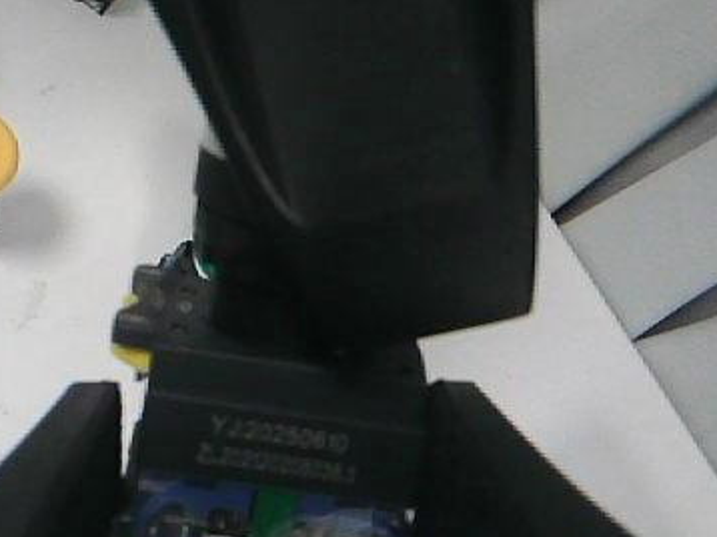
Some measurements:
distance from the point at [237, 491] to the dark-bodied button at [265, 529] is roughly 6 millimeters
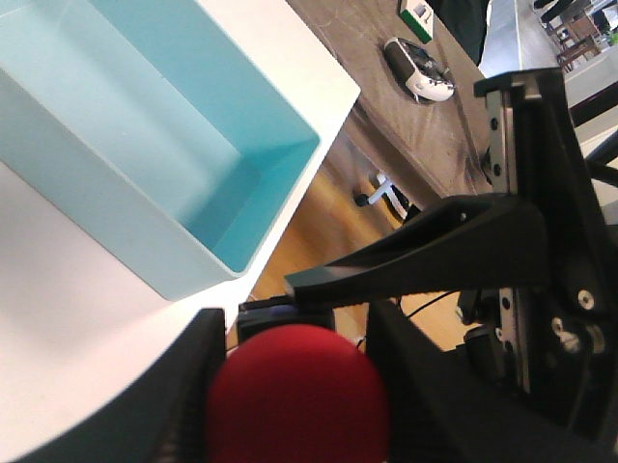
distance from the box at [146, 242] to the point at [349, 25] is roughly 884 millimeters
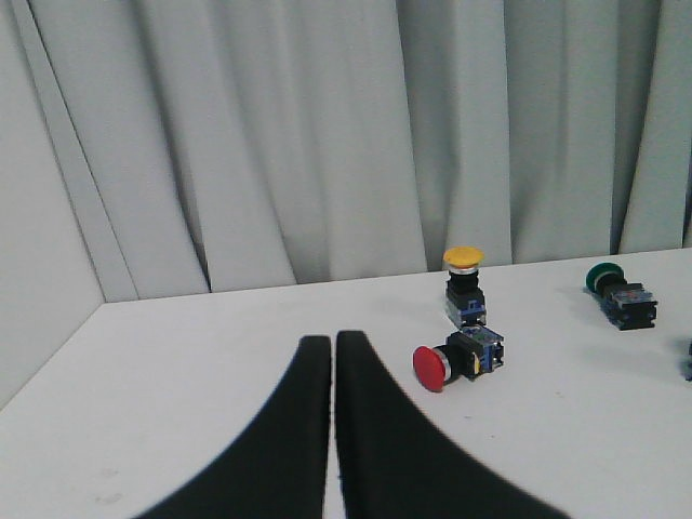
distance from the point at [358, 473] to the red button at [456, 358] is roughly 401 millimeters
